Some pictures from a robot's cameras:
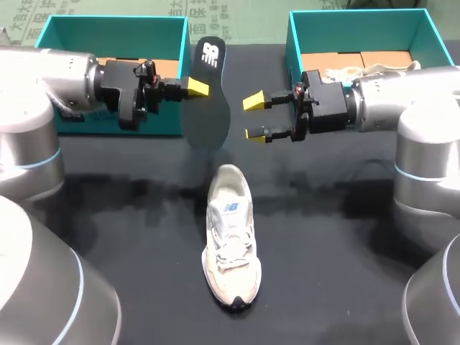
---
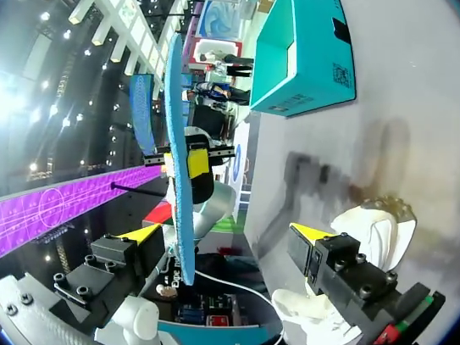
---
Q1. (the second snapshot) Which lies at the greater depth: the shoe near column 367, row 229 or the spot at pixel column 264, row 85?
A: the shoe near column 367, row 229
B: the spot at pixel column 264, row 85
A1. B

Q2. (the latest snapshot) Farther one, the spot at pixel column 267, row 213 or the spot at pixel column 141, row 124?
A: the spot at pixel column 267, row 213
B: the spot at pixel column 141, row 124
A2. B

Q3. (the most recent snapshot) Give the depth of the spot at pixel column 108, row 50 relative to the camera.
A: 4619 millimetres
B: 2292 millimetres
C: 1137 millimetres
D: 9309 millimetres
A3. A

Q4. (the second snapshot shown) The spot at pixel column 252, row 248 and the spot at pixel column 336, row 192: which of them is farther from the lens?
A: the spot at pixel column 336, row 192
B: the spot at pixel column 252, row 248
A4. B

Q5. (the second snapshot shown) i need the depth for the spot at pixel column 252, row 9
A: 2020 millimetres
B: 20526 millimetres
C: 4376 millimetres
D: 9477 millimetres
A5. C

